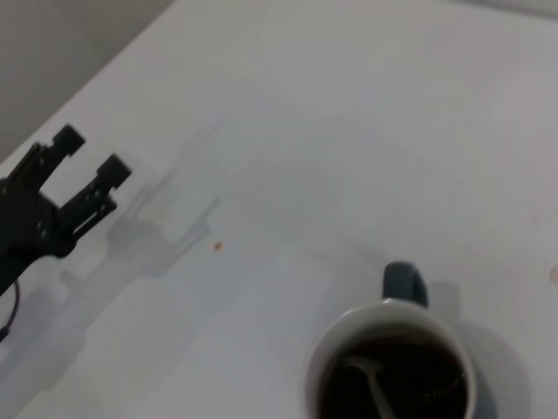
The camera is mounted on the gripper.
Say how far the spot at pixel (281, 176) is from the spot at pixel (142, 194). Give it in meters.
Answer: Close to 0.136 meters.
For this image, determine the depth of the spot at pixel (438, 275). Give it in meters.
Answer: Around 0.336 meters.
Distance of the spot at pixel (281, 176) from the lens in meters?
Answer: Depth: 0.430 meters.
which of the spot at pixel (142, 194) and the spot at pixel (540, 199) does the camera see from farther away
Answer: That's the spot at pixel (142, 194).
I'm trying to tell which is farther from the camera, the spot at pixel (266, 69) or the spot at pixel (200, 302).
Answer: The spot at pixel (266, 69).
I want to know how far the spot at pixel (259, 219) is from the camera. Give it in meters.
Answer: It's roughly 0.414 meters from the lens.
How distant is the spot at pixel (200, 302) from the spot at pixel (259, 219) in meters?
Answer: I'd say 0.077 meters.
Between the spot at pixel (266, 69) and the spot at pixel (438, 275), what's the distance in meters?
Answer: Looks like 0.277 meters.
